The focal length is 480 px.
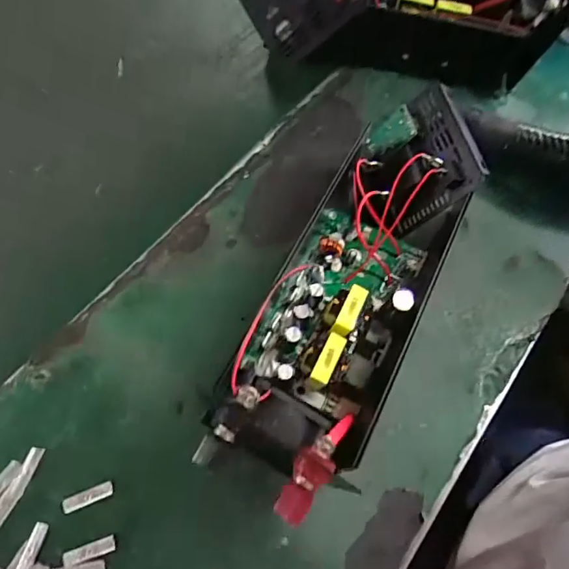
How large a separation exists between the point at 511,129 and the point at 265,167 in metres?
0.21

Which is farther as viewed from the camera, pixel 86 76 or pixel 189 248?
pixel 86 76

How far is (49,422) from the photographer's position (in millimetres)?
318

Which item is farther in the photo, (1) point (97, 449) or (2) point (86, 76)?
(2) point (86, 76)

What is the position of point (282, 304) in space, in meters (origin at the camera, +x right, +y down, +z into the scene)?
(-0.002, 0.015, 0.356)

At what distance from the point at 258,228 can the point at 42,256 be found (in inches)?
8.41

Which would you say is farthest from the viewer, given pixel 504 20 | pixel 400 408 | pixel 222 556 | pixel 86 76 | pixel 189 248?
pixel 86 76

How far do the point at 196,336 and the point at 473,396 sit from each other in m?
0.21

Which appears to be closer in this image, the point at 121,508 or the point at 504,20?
the point at 121,508

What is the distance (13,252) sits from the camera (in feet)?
1.43

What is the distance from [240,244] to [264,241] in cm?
2.0

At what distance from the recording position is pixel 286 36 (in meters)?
0.41

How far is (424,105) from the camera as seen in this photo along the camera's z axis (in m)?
0.38

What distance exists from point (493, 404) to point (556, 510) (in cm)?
14.0

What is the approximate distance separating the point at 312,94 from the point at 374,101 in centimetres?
6.0

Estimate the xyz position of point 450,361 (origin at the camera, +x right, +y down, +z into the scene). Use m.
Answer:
(0.126, 0.059, 0.362)

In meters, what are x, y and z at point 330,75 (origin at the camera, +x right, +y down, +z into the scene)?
(0.045, -0.204, 0.465)

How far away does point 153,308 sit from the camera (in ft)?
1.17

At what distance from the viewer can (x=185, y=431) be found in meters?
0.32

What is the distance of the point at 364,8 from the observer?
0.39 metres

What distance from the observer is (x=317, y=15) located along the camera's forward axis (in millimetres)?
396

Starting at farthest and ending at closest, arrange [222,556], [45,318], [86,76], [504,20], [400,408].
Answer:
[86,76] → [45,318] → [504,20] → [400,408] → [222,556]

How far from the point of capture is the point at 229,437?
0.24 metres
